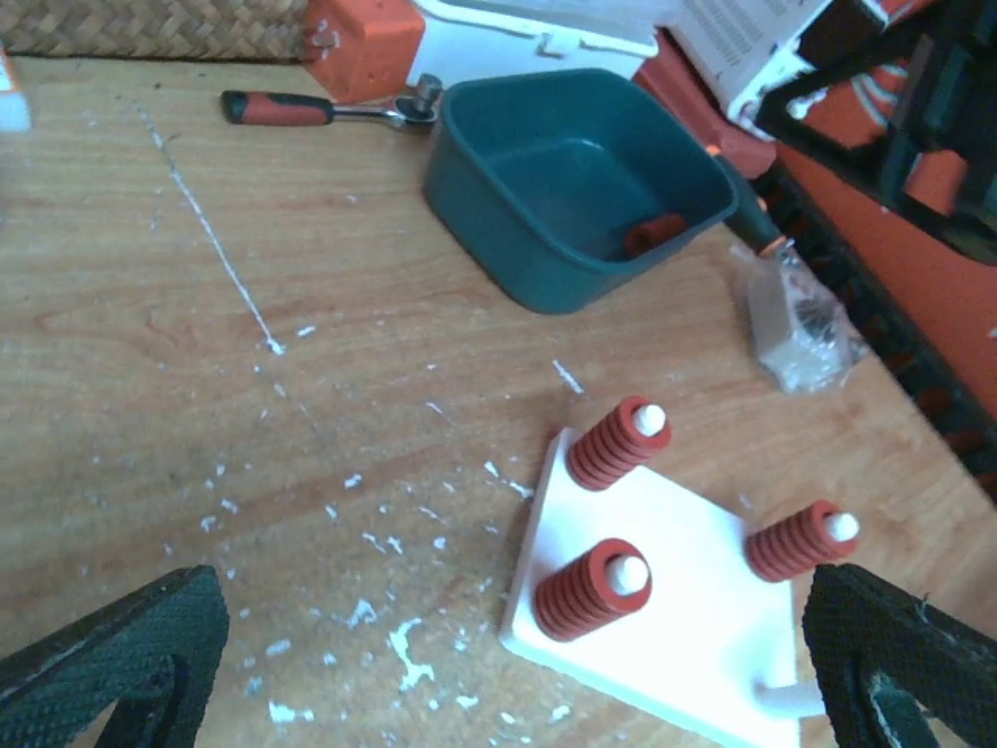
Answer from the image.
<question>Ignore everything else; how wide is the large red spring at [603, 585]? Report lengths in centimetres. A rough figure will do. Say it as you would aloud.</question>
<answer>three centimetres</answer>
<question>Which lies at a shorter distance from the camera: the white base plate at [711, 638] or the large red spring at [603, 585]?</question>
<answer>the large red spring</answer>
